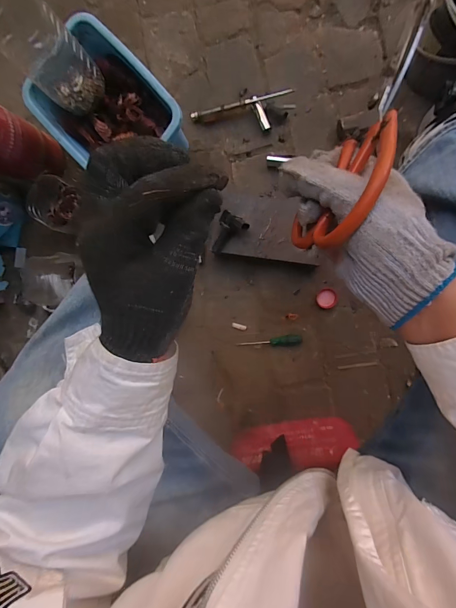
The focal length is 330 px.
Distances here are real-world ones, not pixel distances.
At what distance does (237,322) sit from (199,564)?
51.8cm

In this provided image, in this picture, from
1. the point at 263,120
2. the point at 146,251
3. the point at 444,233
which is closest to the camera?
the point at 146,251

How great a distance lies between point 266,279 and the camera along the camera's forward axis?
28.03 inches

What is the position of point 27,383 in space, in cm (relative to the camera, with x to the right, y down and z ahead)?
(-19.8, 7.8, 32.2)

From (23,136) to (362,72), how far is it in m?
0.664

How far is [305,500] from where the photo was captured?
0.830 feet

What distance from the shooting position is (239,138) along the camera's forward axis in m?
0.682

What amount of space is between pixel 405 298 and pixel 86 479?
0.253 metres

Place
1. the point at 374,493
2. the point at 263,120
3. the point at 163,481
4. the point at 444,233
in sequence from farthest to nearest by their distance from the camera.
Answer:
1. the point at 263,120
2. the point at 444,233
3. the point at 163,481
4. the point at 374,493

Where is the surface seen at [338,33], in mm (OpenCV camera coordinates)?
(217, -532, 641)

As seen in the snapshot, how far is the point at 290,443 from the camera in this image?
567 mm

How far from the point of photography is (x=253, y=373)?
0.753 m

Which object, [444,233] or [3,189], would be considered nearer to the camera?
[444,233]

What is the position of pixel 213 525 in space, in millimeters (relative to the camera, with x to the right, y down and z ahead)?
(-12, 186, 274)

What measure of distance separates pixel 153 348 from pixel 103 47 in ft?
2.018

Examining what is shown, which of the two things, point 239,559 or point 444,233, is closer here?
point 239,559

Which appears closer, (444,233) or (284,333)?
(444,233)

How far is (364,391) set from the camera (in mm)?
726

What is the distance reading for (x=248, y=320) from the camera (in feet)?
2.410

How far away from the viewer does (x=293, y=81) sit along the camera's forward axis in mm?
654

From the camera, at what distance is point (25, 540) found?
237 millimetres

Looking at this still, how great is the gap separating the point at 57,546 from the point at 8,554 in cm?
3.2

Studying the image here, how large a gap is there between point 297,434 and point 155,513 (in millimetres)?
323
